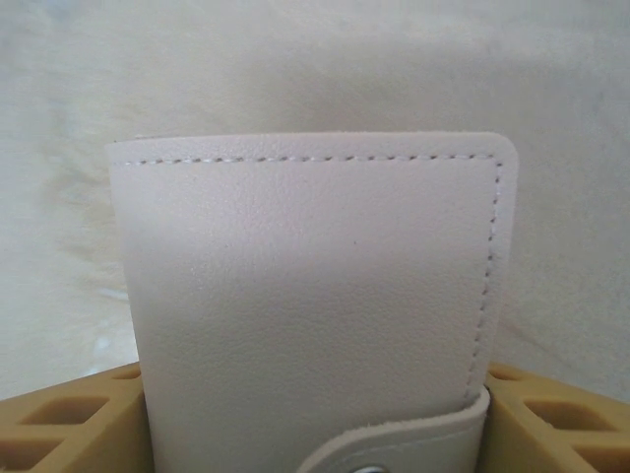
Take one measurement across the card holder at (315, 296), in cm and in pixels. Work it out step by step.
Real size ≈ 5.8 cm
Opposite edges: (130, 302), (498, 302)
Apparent size = 498 − 130 = 368 px
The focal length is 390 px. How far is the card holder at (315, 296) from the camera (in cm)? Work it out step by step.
Distance = focal length × real size ÷ apparent size = 390 × 5.8 ÷ 368 = 6.1 cm
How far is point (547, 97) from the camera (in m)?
0.102
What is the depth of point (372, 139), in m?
0.053
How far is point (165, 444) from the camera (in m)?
0.066
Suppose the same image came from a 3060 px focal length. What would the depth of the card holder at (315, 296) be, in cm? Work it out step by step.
Distance = focal length × real size ÷ apparent size = 3060 × 5.8 ÷ 368 = 48.2 cm
